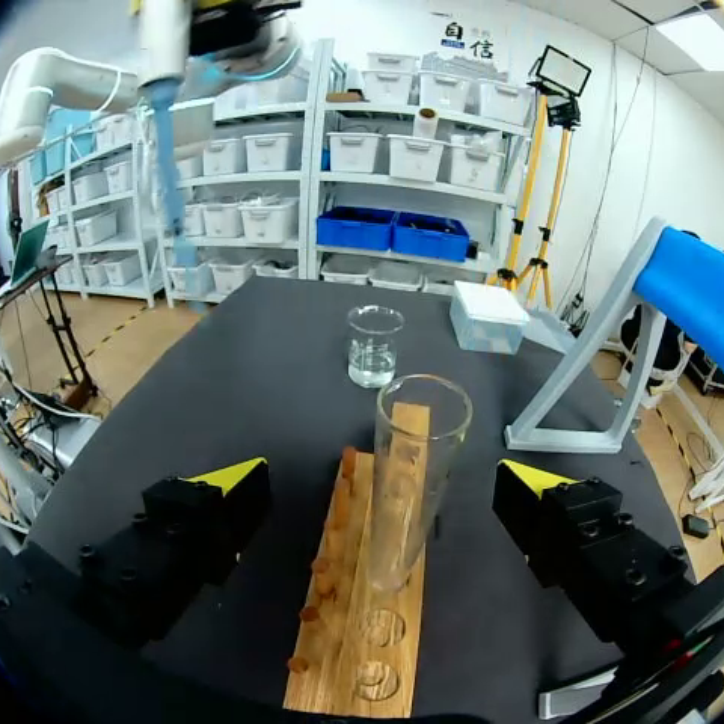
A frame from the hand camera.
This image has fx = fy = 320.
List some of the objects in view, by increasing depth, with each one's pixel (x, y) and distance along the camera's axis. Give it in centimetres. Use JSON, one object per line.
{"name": "glass beaker", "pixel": [373, 328], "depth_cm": 36.1}
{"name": "white storage bin", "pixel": [483, 317], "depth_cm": 45.5}
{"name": "white storage bin", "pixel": [501, 101], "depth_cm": 120.0}
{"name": "white storage bin", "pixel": [436, 89], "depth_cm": 124.5}
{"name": "white storage bin", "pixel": [379, 86], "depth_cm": 129.3}
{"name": "white storage bin", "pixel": [411, 157], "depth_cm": 138.1}
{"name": "white storage bin", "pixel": [471, 166], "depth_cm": 141.8}
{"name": "white storage bin", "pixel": [349, 151], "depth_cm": 146.4}
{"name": "white storage bin", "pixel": [264, 153], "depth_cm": 147.3}
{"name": "white storage bin", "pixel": [222, 157], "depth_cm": 150.0}
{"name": "blue plastic bin", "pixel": [412, 234], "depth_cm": 159.6}
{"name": "white storage bin", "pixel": [276, 223], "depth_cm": 160.1}
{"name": "blue plastic bin", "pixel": [343, 227], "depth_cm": 160.8}
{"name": "white storage bin", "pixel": [220, 219], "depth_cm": 167.1}
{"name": "white storage bin", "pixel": [356, 270], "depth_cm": 197.6}
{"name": "white storage bin", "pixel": [121, 269], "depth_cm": 199.2}
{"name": "white storage bin", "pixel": [401, 276], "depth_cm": 199.9}

